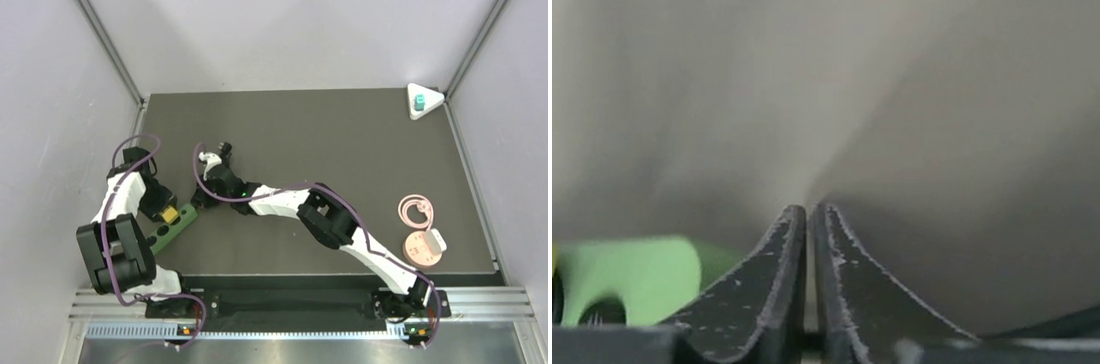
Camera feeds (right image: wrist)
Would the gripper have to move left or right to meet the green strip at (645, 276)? left
